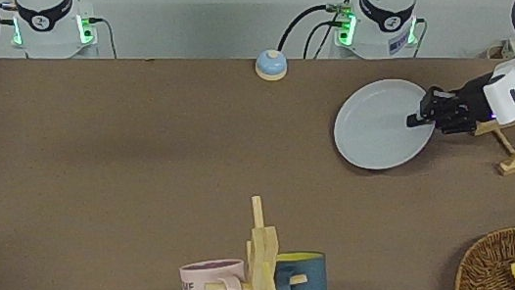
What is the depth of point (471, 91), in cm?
97.1
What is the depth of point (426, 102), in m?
1.02
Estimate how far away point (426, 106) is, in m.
1.02
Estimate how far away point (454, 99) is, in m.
0.99
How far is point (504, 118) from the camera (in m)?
0.90
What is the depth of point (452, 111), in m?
1.01
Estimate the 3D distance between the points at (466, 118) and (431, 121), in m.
0.07
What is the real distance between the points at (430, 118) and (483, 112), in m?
0.10
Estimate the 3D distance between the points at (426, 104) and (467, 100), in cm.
6.8
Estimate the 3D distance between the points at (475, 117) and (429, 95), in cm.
8.2
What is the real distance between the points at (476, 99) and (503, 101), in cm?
7.3
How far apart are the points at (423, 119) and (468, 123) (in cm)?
7.8
